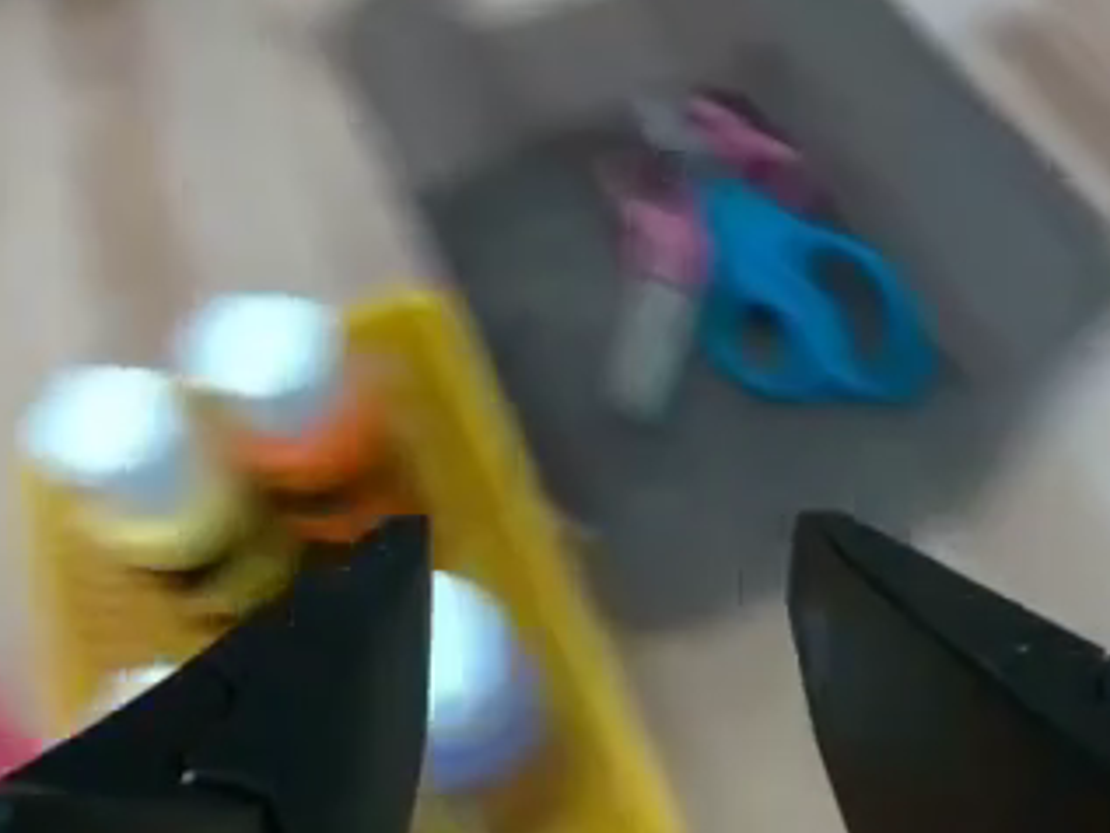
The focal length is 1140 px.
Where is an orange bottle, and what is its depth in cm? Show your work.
Location: (281, 376)
Opposite edges: (229, 453), (366, 376)
Size in pixels = √((366 − 229)² + (453 − 376)²) = 157 px
Physical size ≈ 3.4 cm
Depth = focal length × physical size ÷ size in pixels = 1140 × 3.4 ÷ 157 = 24.7 cm
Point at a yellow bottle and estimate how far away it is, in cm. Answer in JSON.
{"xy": [180, 558], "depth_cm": 24.5}
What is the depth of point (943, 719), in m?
0.08
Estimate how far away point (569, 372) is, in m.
0.34
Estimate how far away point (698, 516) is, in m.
0.31
